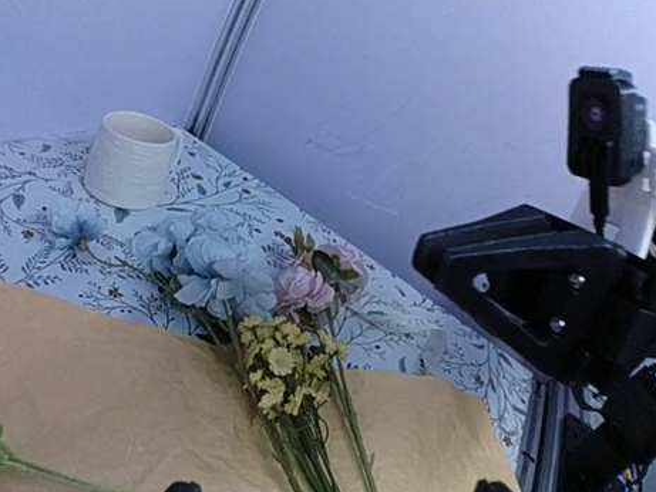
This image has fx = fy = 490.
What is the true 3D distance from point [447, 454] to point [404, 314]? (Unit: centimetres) 21.6 cm
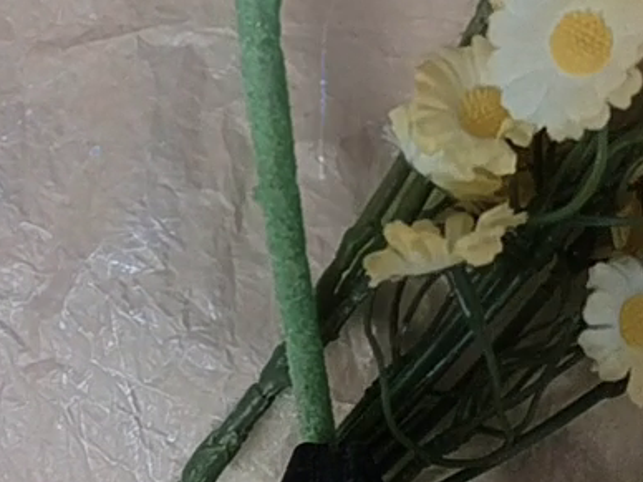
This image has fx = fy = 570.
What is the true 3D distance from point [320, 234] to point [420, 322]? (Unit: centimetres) 2.7 cm
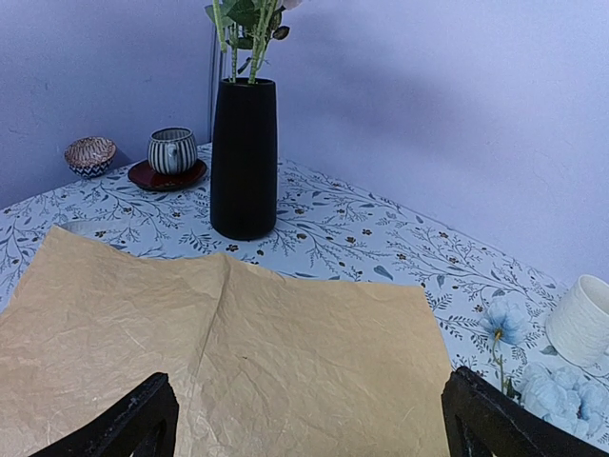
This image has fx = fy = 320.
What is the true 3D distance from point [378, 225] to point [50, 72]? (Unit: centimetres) 70.2 cm
